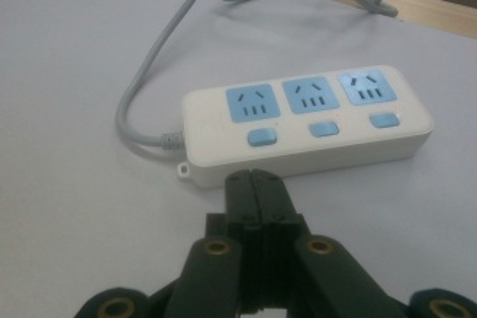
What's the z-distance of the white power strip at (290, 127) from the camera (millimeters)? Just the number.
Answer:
212
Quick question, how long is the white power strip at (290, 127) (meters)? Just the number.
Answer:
0.17
